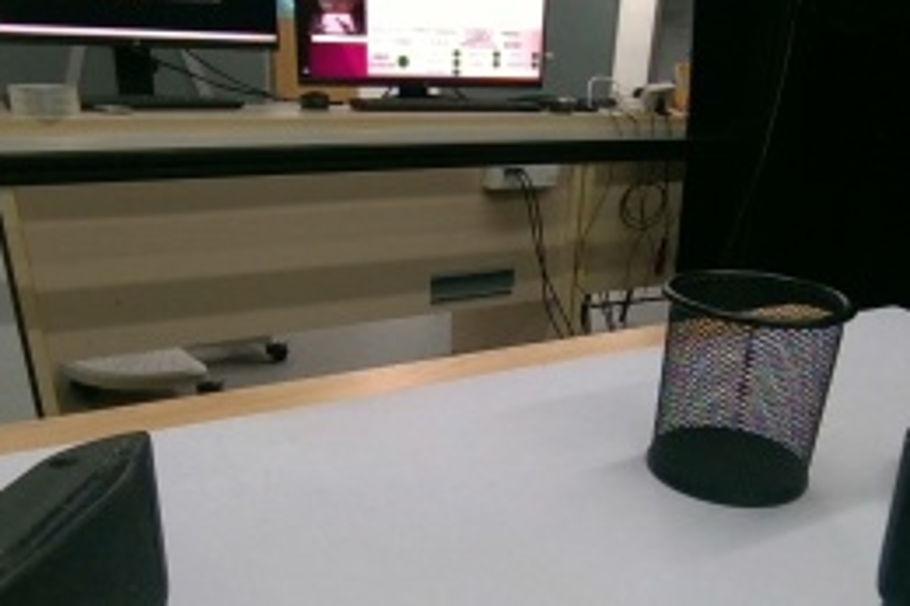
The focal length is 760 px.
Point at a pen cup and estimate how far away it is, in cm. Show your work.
Position in the image: (754, 320)
Opposite edges: (663, 380), (823, 397)
Size in the image = √((823 - 663)² + (397 - 380)²) = 161 px
Physical size ≈ 7.3 cm
Distance from the camera = focal length × physical size / size in the image = 760 × 7.3 / 161 = 34.5 cm
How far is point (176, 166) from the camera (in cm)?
105.9
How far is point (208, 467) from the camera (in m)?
0.402
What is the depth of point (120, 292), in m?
1.394
